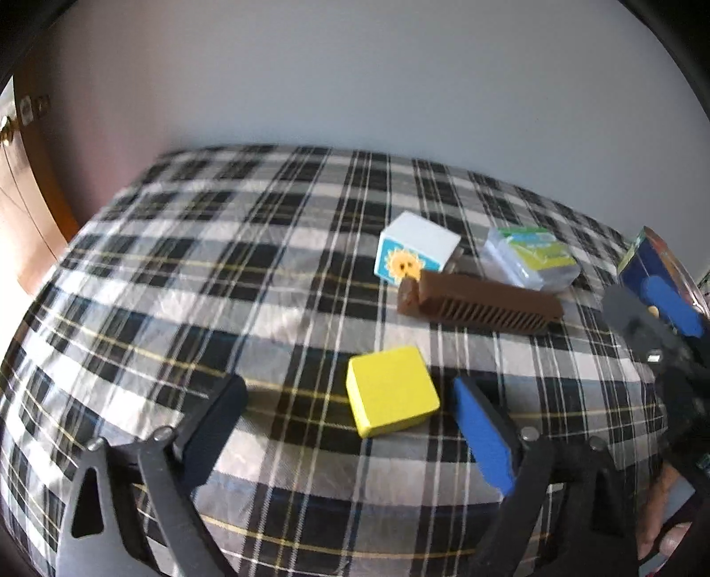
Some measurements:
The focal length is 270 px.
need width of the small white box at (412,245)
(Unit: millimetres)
Just about 38 mm.
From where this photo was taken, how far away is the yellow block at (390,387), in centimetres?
About 9.8 cm.
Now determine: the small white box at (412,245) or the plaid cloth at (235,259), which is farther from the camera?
the plaid cloth
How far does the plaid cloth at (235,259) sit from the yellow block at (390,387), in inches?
approx 5.1 in
